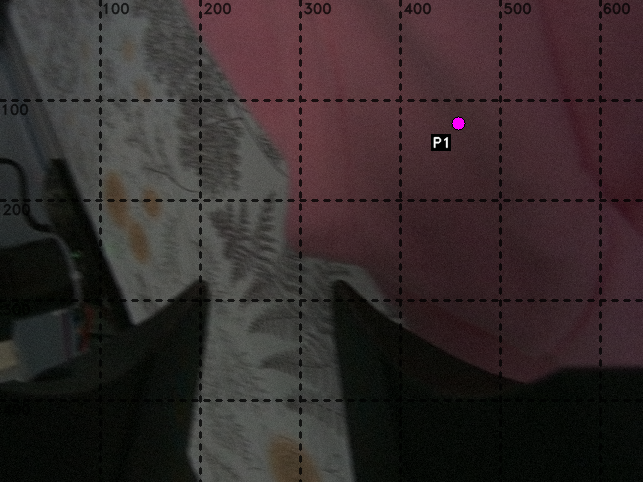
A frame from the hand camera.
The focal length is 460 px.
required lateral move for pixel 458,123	right
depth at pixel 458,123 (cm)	11.1
